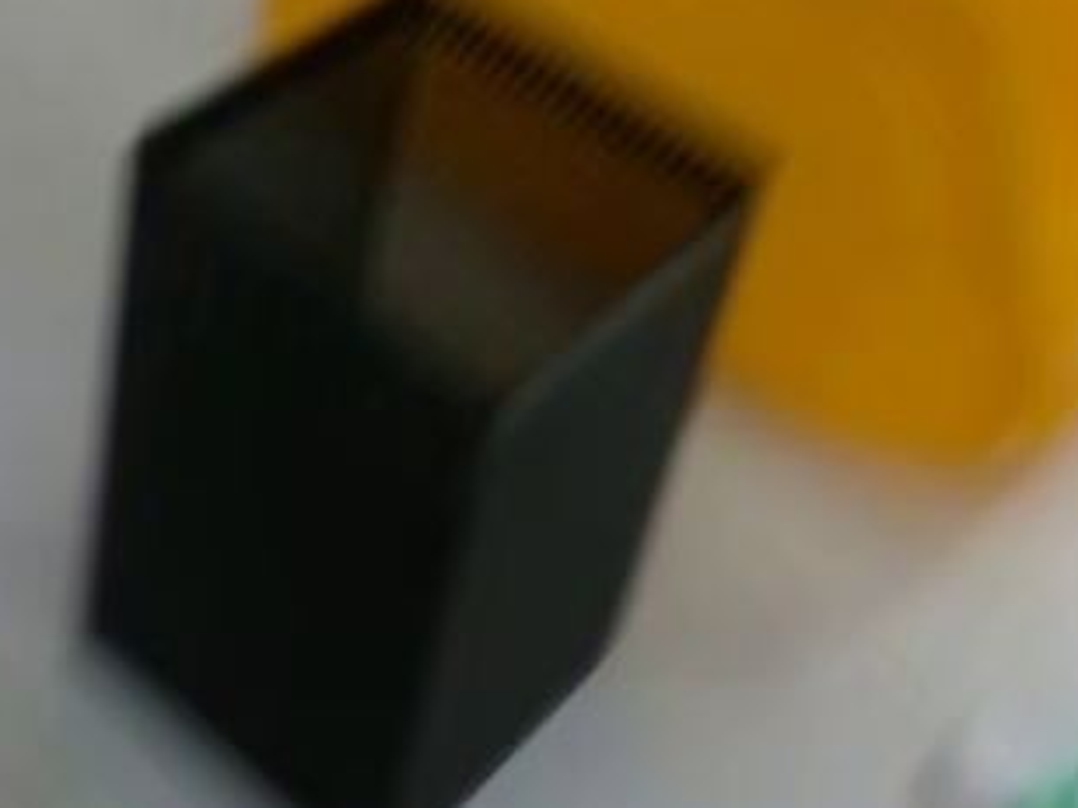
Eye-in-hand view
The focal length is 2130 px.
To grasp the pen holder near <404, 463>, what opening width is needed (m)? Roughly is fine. About 0.10 metres.
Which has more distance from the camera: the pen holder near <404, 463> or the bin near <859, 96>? The bin.
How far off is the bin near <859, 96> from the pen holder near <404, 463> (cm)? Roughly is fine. About 13 centimetres.
